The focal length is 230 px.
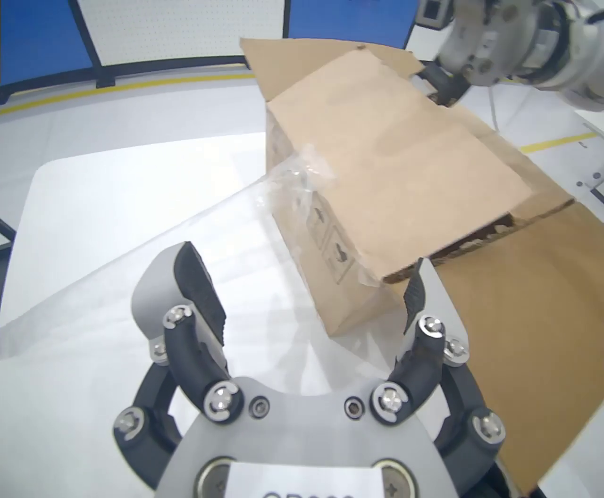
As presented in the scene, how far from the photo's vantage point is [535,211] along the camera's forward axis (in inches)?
8.63

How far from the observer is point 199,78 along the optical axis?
1.765 metres

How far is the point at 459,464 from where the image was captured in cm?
5.5

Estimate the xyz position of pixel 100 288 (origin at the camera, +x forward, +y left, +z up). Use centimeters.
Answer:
(26.8, 25.7, -4.9)

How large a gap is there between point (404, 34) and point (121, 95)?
2770 millimetres

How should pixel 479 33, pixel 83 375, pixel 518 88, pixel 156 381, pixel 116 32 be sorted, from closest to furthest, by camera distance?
pixel 156 381 → pixel 479 33 → pixel 83 375 → pixel 116 32 → pixel 518 88

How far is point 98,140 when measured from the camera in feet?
4.190

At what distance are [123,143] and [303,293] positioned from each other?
1.630 m

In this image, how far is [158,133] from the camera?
4.518 ft

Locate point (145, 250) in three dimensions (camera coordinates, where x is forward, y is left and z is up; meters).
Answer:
(0.298, 0.220, -0.002)

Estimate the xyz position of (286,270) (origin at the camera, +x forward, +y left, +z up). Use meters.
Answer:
(0.315, 0.027, -0.029)

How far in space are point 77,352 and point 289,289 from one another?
248 mm

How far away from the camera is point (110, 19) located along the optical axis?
1.318 metres

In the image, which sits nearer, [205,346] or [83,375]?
[205,346]

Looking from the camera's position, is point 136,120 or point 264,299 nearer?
point 264,299

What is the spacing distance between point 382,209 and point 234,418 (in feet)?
0.529

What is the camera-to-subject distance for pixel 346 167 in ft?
0.636

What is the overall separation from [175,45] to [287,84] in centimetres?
213.5

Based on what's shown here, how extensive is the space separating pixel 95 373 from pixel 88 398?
2.4 centimetres

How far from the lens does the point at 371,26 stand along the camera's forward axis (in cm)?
207.6

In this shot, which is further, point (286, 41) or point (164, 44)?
point (164, 44)

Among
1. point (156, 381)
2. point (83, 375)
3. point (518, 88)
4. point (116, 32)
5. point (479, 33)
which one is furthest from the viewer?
point (518, 88)

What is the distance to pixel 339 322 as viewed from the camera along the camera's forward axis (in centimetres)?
23.6
